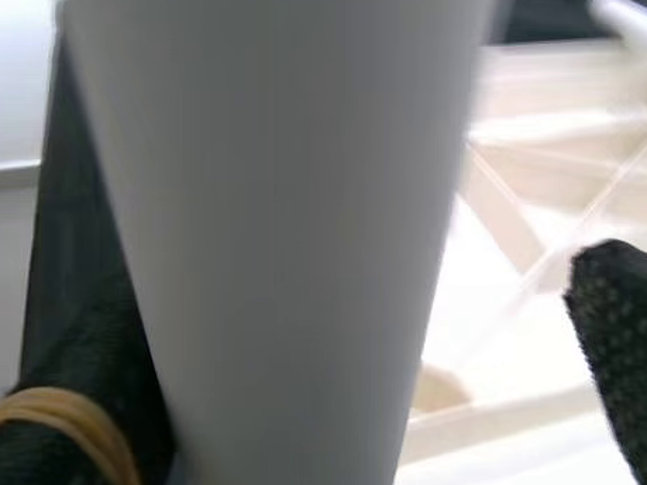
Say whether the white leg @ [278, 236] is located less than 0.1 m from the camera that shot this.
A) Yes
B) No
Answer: A
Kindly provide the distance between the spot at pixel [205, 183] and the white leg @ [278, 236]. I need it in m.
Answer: 0.008 m.
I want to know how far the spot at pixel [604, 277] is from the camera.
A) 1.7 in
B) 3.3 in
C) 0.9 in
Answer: B
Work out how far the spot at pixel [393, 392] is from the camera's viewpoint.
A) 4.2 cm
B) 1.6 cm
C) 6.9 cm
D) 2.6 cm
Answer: C
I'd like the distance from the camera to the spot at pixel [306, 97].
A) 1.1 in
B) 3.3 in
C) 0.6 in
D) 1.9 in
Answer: D
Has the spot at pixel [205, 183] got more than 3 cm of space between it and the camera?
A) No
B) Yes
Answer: B
